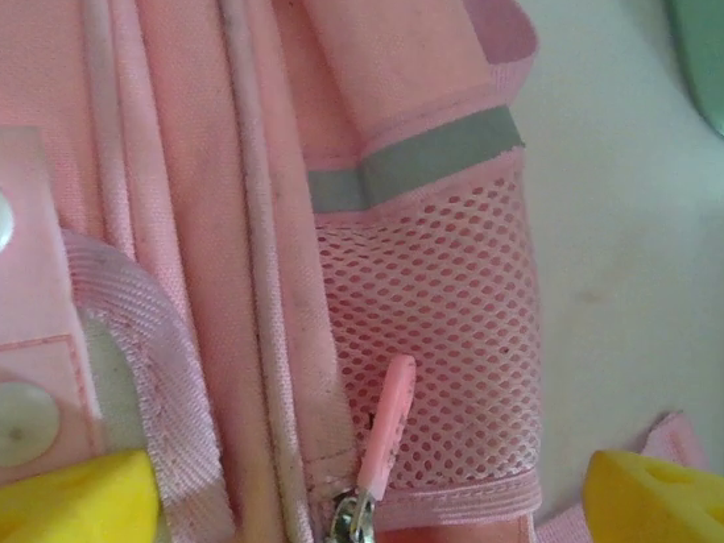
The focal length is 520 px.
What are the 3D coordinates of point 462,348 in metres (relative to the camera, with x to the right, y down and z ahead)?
(0.020, 0.016, 0.105)

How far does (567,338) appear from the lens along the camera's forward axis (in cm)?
17.5

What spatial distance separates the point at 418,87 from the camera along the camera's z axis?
10.6 centimetres

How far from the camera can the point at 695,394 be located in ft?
0.632

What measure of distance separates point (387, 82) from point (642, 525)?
0.089 metres

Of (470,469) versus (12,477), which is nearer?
(12,477)

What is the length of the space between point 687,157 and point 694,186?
13 millimetres

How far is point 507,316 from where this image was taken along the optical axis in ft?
0.343

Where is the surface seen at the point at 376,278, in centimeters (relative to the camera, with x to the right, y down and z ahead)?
(0.3, 0.2, 10.7)

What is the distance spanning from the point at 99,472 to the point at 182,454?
0.013 m

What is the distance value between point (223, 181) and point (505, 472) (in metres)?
0.078

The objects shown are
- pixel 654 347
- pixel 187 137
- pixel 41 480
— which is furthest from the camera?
pixel 654 347

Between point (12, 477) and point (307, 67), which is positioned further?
point (307, 67)

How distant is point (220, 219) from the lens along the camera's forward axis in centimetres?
9.0

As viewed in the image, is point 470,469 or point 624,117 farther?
point 624,117

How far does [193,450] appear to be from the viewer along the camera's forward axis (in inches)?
3.21

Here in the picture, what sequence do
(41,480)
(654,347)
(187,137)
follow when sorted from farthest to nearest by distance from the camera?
(654,347) → (187,137) → (41,480)

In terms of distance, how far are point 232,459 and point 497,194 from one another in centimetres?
7.1

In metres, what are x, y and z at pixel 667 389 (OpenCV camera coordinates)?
(0.113, 0.043, 0.188)

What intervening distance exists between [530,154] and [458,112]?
88 millimetres

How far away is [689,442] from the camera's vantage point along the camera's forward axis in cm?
18.7

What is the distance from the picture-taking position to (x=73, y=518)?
6.2 cm

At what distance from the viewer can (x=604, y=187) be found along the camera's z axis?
194mm
